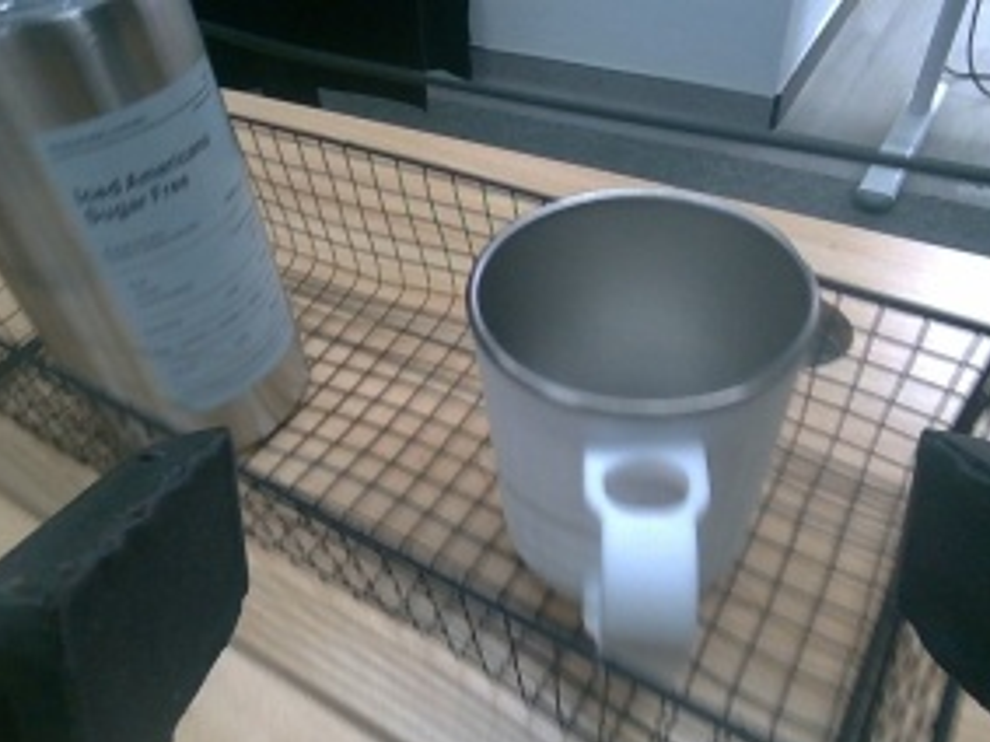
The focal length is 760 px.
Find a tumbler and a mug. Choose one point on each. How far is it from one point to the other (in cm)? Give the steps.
Tumbler: pixel (148, 229), depth ≈ 22.5 cm
Mug: pixel (638, 351), depth ≈ 24.5 cm
Offset across the image ≈ 15.3 cm
Depth offset = 24.5 - 22.5 = 2.0 cm
Total distance = √(offset across the image² + depth offset²) = √(15.3² + 2.0²) = 15.4 cm
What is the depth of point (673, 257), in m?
0.23
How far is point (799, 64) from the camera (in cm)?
171.6
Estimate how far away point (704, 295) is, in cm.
22.7
